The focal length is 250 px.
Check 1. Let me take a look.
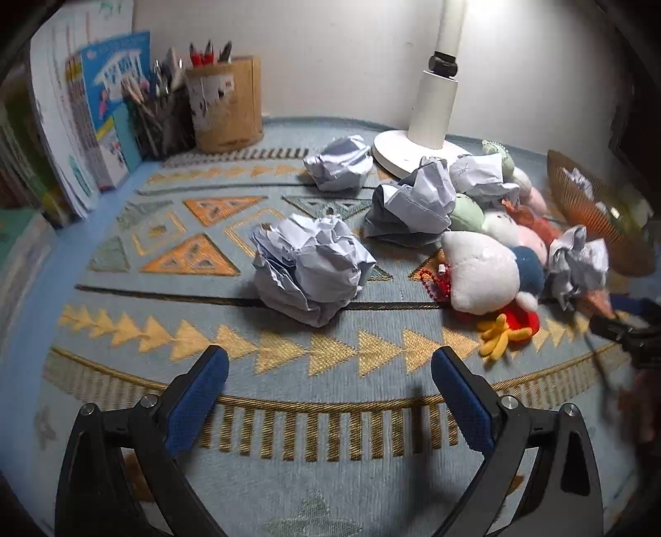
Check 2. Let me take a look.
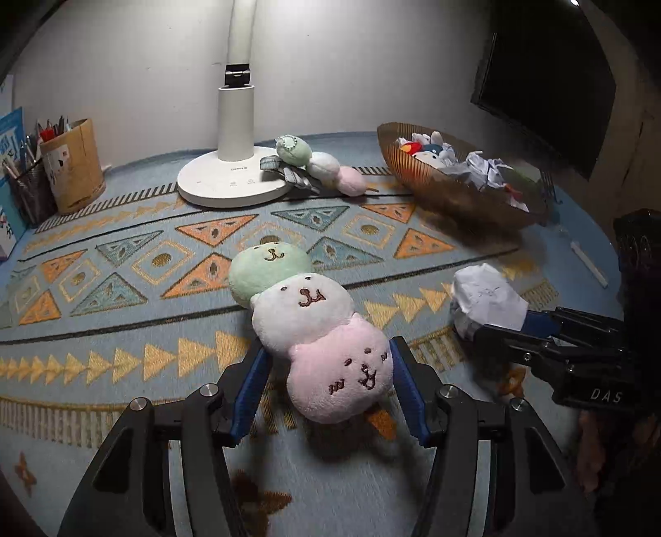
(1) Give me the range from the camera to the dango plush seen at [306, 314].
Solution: 10.5 cm
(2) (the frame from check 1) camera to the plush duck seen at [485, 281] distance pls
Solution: 12.9 cm
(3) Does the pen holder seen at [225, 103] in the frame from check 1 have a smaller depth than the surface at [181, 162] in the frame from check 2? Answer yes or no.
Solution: yes
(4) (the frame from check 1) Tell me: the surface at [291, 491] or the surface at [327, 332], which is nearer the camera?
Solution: the surface at [291, 491]
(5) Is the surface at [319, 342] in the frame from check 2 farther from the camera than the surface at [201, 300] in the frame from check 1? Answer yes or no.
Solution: no
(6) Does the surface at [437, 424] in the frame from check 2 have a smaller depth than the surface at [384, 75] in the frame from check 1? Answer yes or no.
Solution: yes
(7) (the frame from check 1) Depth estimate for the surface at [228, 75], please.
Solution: 19.6 cm
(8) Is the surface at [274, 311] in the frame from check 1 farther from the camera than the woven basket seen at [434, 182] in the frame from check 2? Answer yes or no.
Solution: no
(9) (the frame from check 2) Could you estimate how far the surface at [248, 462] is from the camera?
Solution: 10.1 cm
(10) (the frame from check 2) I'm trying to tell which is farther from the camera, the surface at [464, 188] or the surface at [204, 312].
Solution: the surface at [464, 188]
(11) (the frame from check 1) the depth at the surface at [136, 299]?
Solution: 14.1 cm
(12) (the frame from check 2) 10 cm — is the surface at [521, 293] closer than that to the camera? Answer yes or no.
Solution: no
